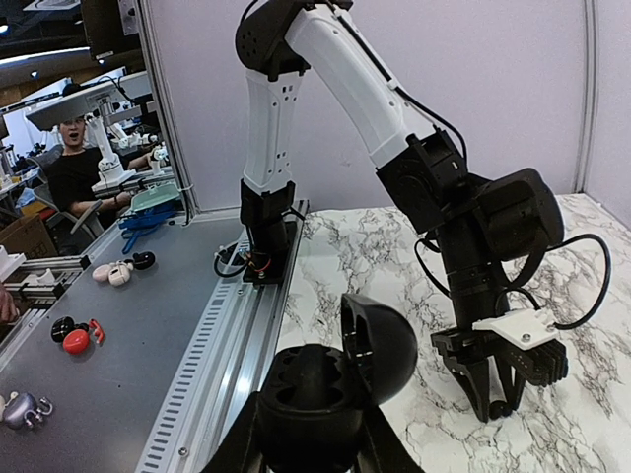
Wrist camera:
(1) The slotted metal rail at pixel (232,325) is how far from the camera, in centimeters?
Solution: That's 46.7 cm.
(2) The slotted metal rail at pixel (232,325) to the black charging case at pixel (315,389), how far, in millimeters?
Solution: Straight line: 423 mm.
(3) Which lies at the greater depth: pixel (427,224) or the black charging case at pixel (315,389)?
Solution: Looks like pixel (427,224).
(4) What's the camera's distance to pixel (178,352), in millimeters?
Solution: Around 430 mm.
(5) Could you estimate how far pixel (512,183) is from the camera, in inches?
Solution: About 9.5 in.
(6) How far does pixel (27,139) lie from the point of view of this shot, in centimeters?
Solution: That's 259.1 cm.
